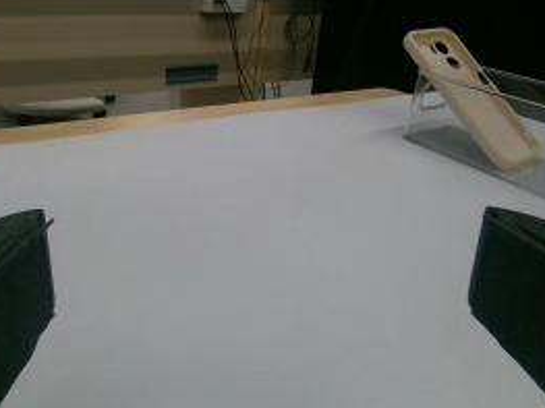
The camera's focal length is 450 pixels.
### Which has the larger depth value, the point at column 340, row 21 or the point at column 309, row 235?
The point at column 340, row 21 lies farther out.

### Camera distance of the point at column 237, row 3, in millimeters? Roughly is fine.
About 1533 mm from the camera.

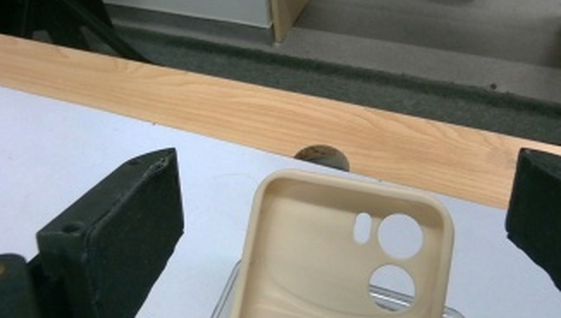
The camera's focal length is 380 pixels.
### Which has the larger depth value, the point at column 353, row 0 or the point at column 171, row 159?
The point at column 353, row 0 lies farther out.

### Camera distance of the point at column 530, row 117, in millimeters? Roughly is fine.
About 1156 mm from the camera.

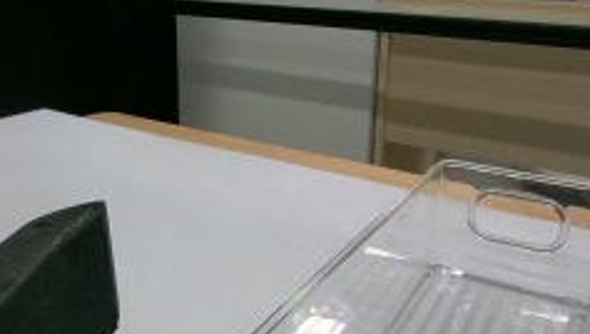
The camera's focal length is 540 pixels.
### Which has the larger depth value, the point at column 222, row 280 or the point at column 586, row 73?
The point at column 586, row 73 lies farther out.

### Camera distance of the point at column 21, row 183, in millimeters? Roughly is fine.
About 479 mm from the camera.

